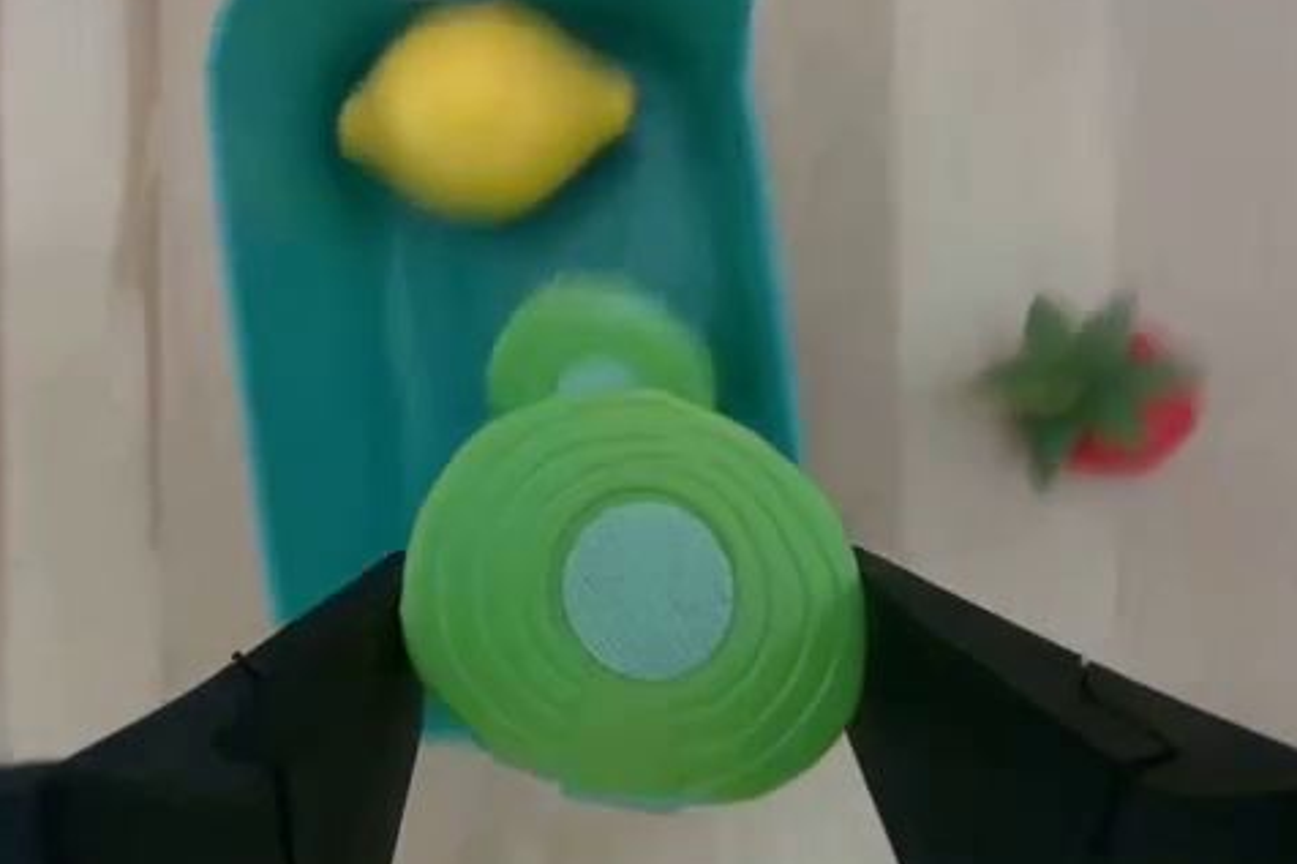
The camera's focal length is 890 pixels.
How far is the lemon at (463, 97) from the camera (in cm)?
18.3
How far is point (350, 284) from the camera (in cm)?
21.4
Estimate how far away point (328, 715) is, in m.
0.068
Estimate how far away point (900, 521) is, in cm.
20.4
